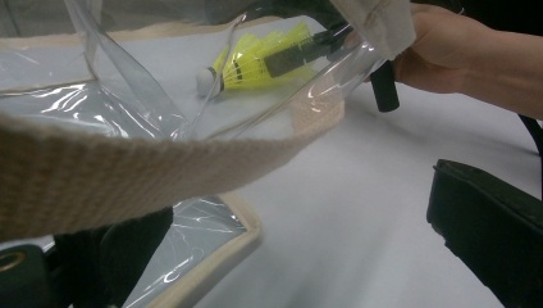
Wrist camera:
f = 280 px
1. What's the distance to pixel (301,204) from the camera position?
A: 92 cm B: 20 cm C: 43 cm D: 198 cm
B
2. the camera and pixel (231,196) more than 8 cm apart?
A: Yes B: No
A
3. Am I right that pixel (231,279) is closer to the camera than pixel (254,203), or not?
A: No B: Yes
B
4. Give me the depth of pixel (206,217).
A: 26 cm B: 17 cm
B
5. is pixel (235,236) behind pixel (147,150) depth-wise
A: Yes B: No
A
